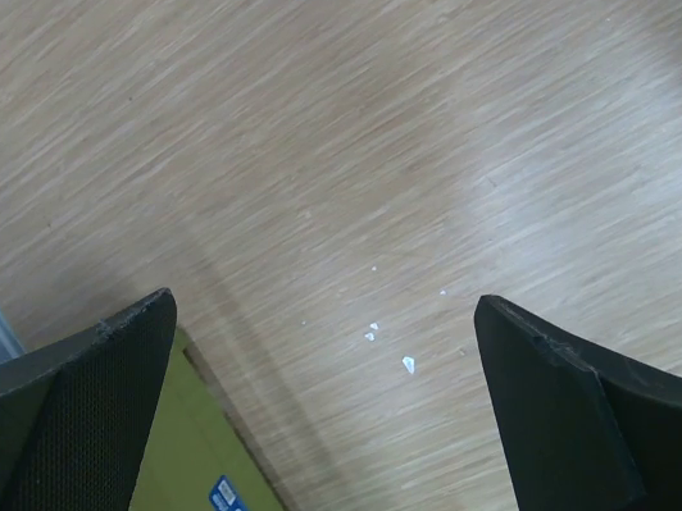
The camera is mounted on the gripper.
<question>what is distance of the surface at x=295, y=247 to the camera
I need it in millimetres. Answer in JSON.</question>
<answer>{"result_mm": 434}</answer>
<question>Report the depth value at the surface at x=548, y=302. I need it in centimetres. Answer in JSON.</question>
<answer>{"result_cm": 40.4}</answer>
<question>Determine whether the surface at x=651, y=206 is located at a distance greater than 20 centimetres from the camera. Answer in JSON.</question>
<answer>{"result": true}</answer>
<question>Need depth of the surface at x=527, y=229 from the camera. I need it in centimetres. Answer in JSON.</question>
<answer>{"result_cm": 39.3}</answer>
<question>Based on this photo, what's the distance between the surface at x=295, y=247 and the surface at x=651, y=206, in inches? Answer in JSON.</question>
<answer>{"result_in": 11.0}</answer>
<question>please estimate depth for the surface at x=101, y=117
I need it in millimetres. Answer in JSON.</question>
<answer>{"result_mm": 440}</answer>
